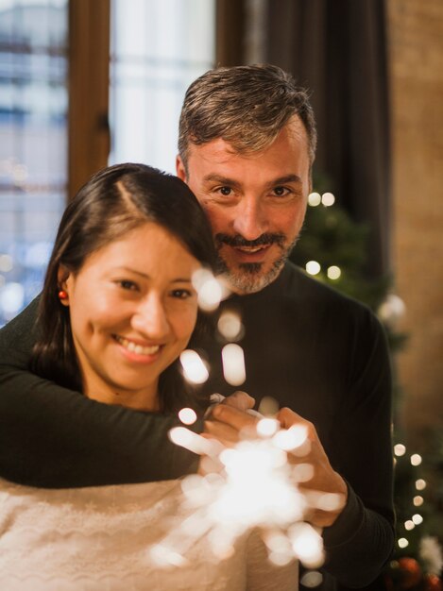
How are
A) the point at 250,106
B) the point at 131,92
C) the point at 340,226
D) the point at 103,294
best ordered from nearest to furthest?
the point at 103,294
the point at 250,106
the point at 340,226
the point at 131,92

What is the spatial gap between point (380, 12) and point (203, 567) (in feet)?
6.87

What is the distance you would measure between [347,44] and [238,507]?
1962 mm

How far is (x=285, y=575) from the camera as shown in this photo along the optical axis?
73cm

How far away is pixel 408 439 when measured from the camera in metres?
2.83

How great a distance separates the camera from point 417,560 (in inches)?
49.3

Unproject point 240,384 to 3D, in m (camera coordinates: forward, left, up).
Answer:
(0.73, -0.02, -0.09)

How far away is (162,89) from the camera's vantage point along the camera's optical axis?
223cm

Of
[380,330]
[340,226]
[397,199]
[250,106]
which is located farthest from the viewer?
[397,199]

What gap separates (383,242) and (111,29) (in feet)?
3.59

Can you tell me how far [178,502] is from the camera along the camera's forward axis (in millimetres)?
651

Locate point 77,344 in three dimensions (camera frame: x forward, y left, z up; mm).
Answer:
(633, 121, -41)

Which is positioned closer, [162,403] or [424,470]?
[162,403]

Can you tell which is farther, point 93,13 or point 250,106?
point 93,13

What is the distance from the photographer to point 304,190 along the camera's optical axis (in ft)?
2.45

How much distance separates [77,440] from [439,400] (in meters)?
2.55

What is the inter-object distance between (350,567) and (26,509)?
32 centimetres

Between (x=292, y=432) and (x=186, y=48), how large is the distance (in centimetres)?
206

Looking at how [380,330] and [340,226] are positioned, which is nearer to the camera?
[380,330]

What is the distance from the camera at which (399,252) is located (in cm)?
284

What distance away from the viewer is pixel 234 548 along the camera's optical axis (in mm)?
700

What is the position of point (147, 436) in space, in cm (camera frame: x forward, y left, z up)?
(62, 6, -12)

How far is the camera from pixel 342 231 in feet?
6.10
